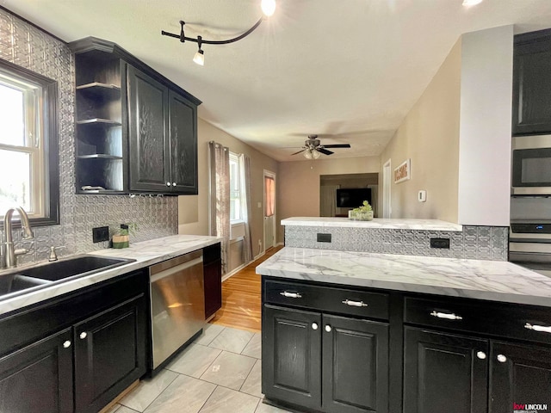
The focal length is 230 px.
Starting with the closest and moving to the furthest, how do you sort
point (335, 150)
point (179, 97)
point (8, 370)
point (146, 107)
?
point (8, 370) < point (146, 107) < point (179, 97) < point (335, 150)

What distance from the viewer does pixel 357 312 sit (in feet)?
4.23

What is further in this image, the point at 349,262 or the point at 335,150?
the point at 335,150

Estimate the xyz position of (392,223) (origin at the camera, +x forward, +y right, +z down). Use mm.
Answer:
(1772, 900, 129)

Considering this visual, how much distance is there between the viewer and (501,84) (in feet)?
4.97

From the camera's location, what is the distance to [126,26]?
4.91 feet

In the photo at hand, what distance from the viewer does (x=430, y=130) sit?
220cm

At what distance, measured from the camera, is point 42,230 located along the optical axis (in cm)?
157

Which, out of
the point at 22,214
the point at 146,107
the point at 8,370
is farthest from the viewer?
the point at 146,107

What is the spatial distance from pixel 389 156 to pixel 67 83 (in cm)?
467

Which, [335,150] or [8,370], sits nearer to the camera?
[8,370]

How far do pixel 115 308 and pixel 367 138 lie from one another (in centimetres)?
448

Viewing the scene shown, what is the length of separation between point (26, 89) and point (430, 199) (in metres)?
3.29

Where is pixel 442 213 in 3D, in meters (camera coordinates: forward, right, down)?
(1.91, 1.39, 0.06)

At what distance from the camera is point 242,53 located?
5.83 ft

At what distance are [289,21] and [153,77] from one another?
1.31 metres

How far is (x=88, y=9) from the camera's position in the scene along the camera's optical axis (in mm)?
1366

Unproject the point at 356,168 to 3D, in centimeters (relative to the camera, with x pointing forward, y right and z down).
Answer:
(623, 220, -104)

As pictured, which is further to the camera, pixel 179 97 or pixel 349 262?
pixel 179 97

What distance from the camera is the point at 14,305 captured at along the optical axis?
1.01 m

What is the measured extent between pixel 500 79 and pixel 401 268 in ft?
4.66

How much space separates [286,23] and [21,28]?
1.68 meters

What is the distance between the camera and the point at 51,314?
1154mm
